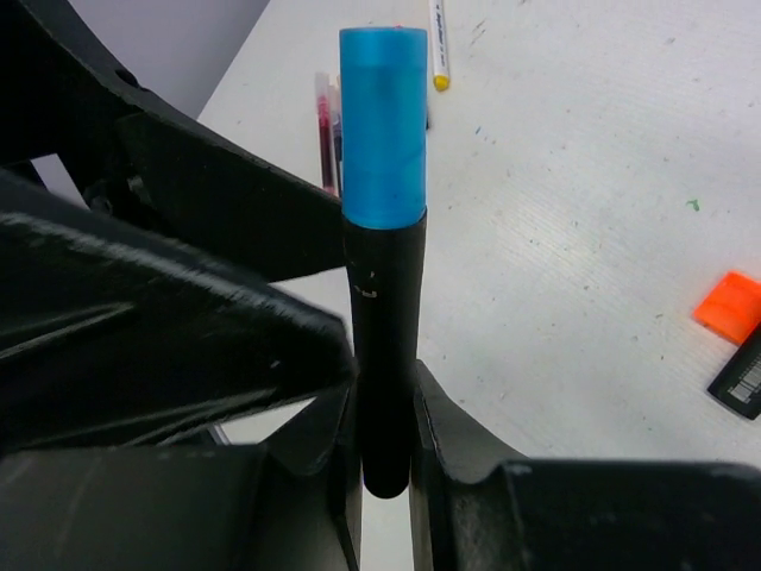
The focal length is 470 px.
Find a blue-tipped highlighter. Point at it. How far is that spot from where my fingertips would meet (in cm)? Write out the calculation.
Where the fingertips would meet: at (385, 349), depth ≈ 14.9 cm
Blue-tipped highlighter: at (384, 60), depth ≈ 7.0 cm
Forward = object depth − fingertip depth = 7.0 − 14.9 = -7.9 cm
Right of the fingertips ≈ 0.1 cm
Down from the fingertips ≈ -5.3 cm
Total distance = √(forward² + right² + down²) = √((-7.9)² + 0.1² + (-5.3)²) = 9.5 cm
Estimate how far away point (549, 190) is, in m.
0.319
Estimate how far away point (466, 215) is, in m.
0.349
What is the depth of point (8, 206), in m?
0.063
